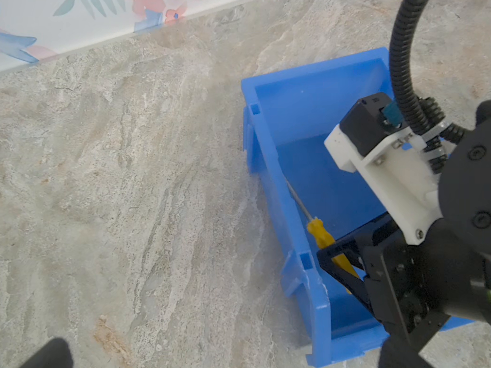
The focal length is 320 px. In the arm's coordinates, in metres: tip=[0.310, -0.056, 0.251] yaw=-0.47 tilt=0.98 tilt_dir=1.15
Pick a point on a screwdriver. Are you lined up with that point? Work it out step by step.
Screwdriver: pixel (315, 228)
Going straight down, the gripper lands at: (238, 359)
Error right in the picture ≈ 0.075 m
Error up in the picture ≈ 0.098 m
Picture right, in the arm's axes = (cos(yaw), sin(yaw)) = (cos(-0.47), sin(-0.47)) = (0.892, -0.453)
Picture up, in the arm's axes = (-sin(yaw), cos(yaw)) = (0.453, 0.892)
Move = error right × picture right + error up × picture up = 0.075 × (0.892, -0.453) + 0.098 × (0.453, 0.892) = (0.111, 0.053) m
New position = tip + move = (0.310, -0.056) + (0.111, 0.053) = (0.421, -0.003) m
Length of the move = √(0.111² + 0.053²) = 0.123 m
Lined up (within 0.02 m)? 0.123 ≥ 0.02, so no
